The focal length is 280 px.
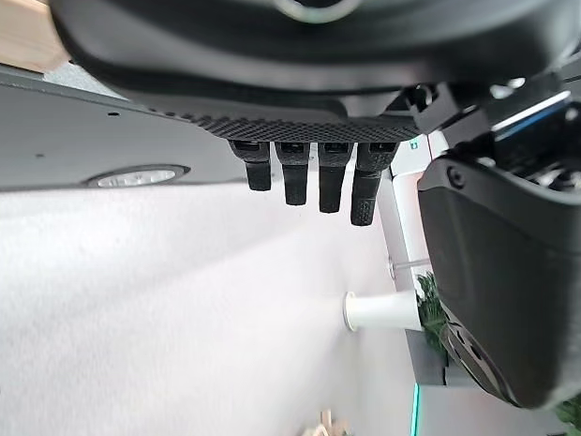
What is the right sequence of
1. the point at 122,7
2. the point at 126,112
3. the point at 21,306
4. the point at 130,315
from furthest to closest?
the point at 130,315 > the point at 21,306 > the point at 126,112 > the point at 122,7

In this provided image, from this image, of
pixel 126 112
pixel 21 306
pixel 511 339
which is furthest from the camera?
pixel 21 306

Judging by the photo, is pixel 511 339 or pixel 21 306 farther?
pixel 21 306

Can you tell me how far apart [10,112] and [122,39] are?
31.5 cm

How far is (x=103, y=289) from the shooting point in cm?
60.5

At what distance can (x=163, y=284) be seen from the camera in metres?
0.727

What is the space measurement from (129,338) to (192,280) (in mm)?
209

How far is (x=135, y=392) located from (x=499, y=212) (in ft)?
2.517

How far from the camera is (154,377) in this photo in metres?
0.658

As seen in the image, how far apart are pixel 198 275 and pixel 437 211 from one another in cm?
82.7

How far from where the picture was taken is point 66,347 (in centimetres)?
52.8

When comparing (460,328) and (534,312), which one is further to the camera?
(460,328)

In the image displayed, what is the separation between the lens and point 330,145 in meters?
0.132

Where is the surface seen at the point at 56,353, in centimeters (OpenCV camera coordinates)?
(-40.7, 23.7, 51.5)

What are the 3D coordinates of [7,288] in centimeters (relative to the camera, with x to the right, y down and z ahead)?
(-45.2, 11.3, 47.8)

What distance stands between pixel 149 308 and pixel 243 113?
2.404 ft

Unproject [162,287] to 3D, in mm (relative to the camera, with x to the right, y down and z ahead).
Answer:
(-316, 172, 725)

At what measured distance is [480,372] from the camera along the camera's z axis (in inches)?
3.41

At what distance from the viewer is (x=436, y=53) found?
4.7 cm

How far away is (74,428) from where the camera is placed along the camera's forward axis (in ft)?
1.675

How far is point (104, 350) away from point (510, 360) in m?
0.703

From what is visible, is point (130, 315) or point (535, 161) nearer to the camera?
point (535, 161)

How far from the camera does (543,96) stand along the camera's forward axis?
0.050 meters
